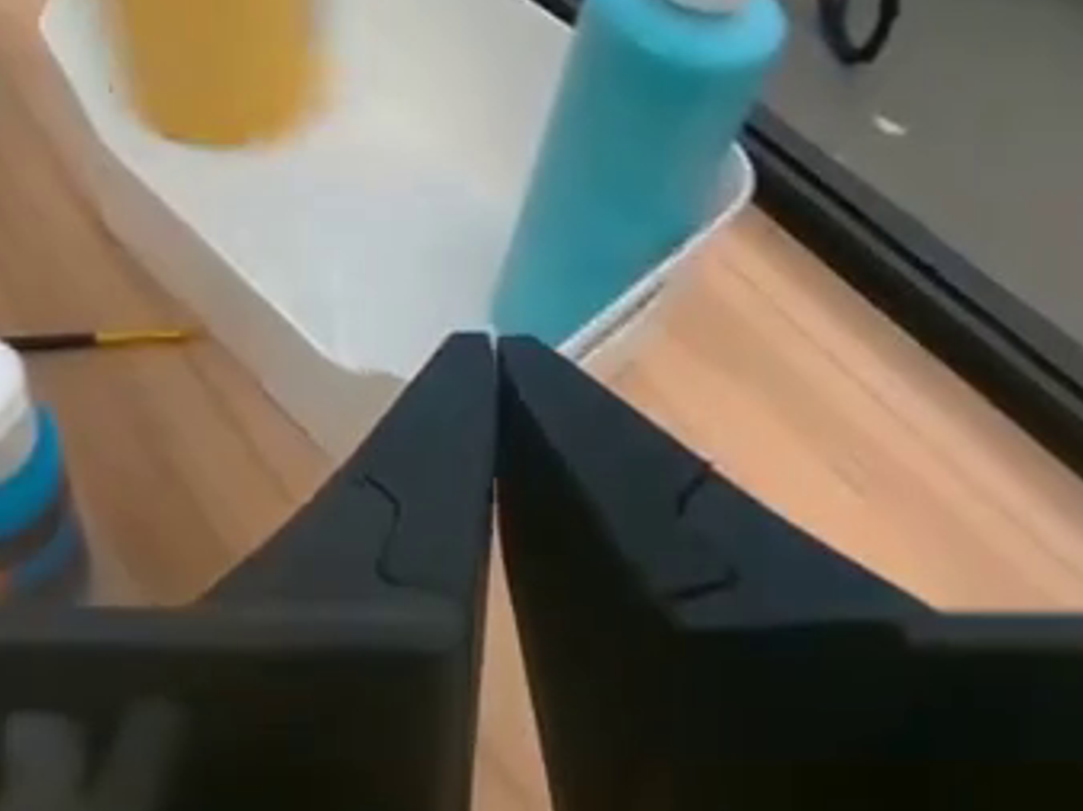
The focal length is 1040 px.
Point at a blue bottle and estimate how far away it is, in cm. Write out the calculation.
Location: (684, 24)
Edges: (561, 85), (736, 138)
Apparent size = sqrt((736 - 561)**2 + (138 - 85)**2) = 183 px
Physical size ~ 4.7 cm
Depth = focal length * physical size / apparent size = 1040 * 4.7 / 183 = 26.7 cm
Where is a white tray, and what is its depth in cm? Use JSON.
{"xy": [322, 238], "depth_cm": 37.5}
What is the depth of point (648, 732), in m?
0.061
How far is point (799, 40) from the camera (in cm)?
193.0
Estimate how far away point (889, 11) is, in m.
1.736
